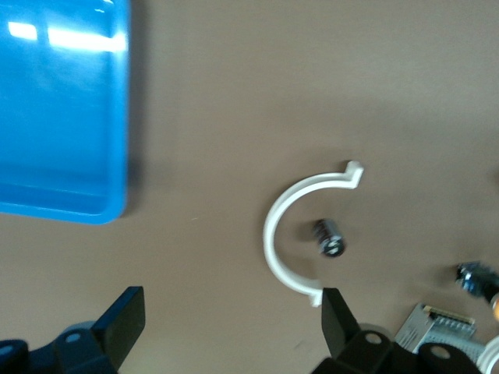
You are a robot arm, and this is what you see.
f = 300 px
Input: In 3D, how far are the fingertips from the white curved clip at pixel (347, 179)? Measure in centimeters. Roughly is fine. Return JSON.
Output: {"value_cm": 23}
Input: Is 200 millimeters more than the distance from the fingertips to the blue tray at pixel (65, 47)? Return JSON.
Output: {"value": false}
